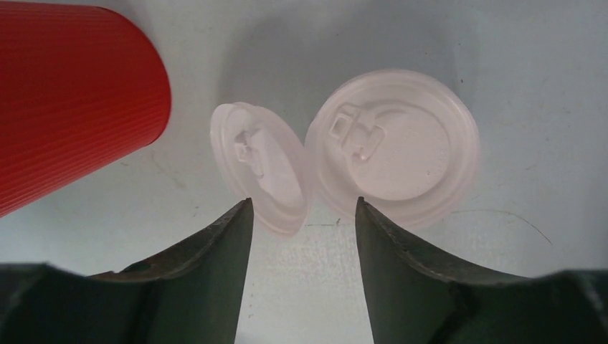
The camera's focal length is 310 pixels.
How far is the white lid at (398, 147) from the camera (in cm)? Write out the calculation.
Actual size ≈ 9.6 cm
Opposite edges: (307, 132), (478, 161)
Size in pixels = √((478 − 307)² + (161 − 132)²) = 173 px
Distance from the camera = focal length × actual size / size in pixels = 310 × 9.6 / 173 = 17.2 cm
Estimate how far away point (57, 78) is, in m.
0.150
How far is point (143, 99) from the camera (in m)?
0.203
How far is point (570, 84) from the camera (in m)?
0.161
